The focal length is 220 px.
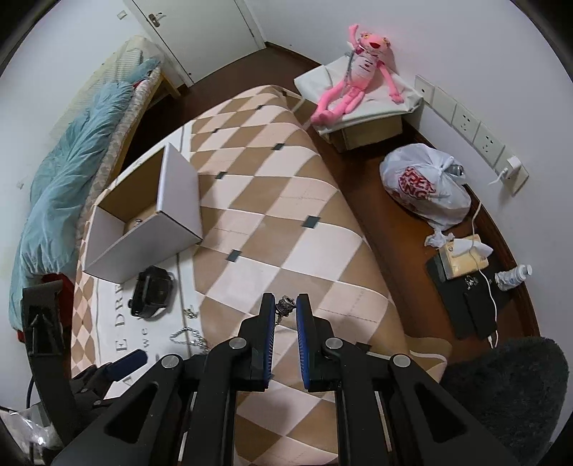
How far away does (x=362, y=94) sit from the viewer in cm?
61.5

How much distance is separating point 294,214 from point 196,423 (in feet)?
0.64

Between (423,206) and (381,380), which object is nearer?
(381,380)

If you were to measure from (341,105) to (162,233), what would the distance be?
65.7 cm

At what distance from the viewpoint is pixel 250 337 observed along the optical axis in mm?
83

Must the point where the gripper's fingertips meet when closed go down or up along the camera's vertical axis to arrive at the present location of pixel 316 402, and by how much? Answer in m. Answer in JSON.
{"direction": "down", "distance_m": 0.091}

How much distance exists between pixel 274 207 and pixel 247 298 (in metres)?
0.10

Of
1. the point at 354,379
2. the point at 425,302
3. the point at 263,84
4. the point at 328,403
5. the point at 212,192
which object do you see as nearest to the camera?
the point at 354,379

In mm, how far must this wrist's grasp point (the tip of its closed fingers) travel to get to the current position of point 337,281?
65

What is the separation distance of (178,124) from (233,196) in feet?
5.29

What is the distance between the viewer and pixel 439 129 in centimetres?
50.4

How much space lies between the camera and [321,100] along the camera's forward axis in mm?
622

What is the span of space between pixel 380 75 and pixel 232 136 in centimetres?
63.7

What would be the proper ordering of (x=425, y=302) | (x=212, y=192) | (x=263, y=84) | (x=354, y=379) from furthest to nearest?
(x=263, y=84) > (x=425, y=302) > (x=212, y=192) > (x=354, y=379)

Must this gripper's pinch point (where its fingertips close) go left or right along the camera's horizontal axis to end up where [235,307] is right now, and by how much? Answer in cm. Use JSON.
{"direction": "left", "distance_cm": 4.8}

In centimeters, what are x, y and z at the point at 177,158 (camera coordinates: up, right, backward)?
(10.8, -13.6, -24.2)

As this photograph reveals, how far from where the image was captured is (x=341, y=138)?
0.65m

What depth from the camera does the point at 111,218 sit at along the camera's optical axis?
0.29 metres

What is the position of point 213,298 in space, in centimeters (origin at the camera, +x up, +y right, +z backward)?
(-5.4, -7.2, -21.0)

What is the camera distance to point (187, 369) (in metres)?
0.07

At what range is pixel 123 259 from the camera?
219 millimetres

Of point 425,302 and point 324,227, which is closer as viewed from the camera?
point 324,227

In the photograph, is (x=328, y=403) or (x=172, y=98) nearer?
(x=328, y=403)

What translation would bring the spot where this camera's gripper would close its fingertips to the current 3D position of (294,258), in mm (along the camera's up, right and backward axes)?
(24, 8, -69)

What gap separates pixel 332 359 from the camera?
70 millimetres

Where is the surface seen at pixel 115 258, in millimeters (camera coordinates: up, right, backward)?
(-18, -206, -211)

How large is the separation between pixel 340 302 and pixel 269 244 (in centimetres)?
8.7
